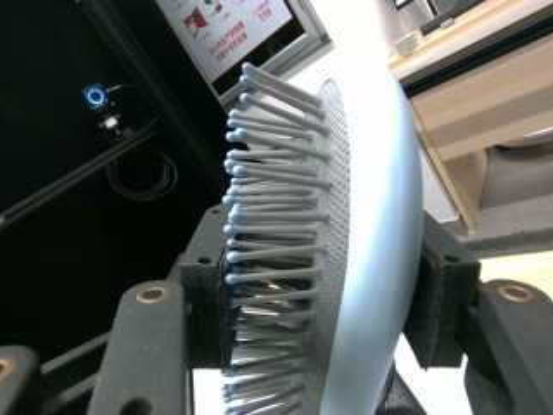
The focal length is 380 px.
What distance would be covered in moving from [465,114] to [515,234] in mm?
470

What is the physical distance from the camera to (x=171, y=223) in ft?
5.046

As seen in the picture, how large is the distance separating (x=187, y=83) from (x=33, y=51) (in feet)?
1.726

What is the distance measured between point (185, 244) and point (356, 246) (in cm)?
154.3

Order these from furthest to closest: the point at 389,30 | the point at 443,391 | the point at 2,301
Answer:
the point at 389,30, the point at 2,301, the point at 443,391

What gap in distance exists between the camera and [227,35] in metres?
1.483

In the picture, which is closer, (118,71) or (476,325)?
(476,325)

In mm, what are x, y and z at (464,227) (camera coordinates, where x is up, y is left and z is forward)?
(-80, -753, 1494)

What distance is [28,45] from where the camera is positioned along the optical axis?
1.271m

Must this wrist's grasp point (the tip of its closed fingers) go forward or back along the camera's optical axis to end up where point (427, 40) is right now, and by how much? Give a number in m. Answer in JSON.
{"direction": "forward", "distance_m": 1.096}

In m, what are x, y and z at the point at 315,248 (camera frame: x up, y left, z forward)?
(-0.009, -0.008, 0.079)

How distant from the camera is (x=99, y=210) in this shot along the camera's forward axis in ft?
4.519

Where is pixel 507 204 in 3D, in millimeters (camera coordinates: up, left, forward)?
(10, -932, 1498)

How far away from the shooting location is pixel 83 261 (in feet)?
4.301

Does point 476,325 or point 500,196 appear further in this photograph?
point 500,196

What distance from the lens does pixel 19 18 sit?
4.142 ft

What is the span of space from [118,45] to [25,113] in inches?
16.05

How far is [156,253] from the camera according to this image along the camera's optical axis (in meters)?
1.484

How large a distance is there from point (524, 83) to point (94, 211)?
1.496m

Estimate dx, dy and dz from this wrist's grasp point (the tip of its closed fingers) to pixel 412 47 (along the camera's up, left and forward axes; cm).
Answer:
(53.3, -43.7, 111.3)

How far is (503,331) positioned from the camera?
0.062 metres

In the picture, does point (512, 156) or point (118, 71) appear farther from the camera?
point (512, 156)

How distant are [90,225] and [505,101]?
146.8 centimetres

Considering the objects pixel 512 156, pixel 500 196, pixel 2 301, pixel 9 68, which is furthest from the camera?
pixel 512 156

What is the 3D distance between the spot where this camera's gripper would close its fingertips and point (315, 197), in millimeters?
30

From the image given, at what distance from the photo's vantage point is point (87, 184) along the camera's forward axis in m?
1.365

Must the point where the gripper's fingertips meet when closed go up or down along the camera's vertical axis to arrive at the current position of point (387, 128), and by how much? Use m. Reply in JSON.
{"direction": "up", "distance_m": 0.021}
